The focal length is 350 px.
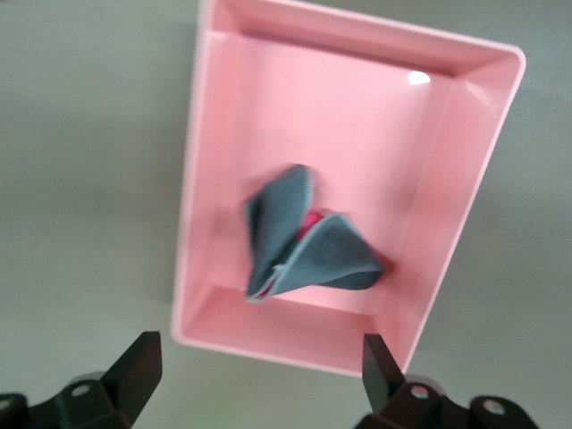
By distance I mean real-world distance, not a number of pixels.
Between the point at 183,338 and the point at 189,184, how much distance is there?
0.17 meters

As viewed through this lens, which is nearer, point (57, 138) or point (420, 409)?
point (420, 409)

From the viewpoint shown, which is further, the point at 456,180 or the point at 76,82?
the point at 76,82

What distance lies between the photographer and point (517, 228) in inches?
15.69

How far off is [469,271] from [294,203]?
235mm

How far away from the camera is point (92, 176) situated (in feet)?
1.33

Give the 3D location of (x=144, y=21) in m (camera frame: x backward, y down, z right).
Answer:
(-0.347, -0.197, -0.146)

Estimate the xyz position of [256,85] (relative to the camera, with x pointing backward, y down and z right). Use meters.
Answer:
(-0.360, -0.136, -0.033)

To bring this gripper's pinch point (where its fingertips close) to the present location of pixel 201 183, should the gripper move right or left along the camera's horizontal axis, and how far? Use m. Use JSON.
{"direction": "left", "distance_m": 0.071}

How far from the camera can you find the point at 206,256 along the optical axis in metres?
0.41

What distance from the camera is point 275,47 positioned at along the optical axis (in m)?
0.35

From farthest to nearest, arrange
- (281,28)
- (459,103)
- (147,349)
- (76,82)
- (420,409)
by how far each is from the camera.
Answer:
(76,82) > (459,103) > (281,28) > (147,349) > (420,409)

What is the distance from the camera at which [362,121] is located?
0.37 metres

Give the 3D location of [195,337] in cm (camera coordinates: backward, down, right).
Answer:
(-35.9, 12.7, -9.7)

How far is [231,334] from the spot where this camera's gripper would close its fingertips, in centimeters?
22.6

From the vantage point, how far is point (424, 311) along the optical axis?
335mm

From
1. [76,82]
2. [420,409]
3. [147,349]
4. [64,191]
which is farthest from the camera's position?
[64,191]

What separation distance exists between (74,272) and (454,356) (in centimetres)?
51.8

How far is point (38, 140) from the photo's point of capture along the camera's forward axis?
0.39m

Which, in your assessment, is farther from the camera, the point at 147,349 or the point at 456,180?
the point at 456,180

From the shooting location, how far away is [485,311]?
0.44m

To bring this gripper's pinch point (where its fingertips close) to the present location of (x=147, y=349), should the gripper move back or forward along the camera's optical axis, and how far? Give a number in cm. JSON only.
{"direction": "back", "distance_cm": 2.9}

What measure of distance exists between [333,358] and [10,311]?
449 millimetres

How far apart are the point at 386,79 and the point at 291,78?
0.10 m

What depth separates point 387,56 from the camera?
335 millimetres

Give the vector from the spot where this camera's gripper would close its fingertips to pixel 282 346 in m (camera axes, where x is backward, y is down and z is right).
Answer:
(-0.208, 0.081, 0.005)

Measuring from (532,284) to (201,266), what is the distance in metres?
0.40
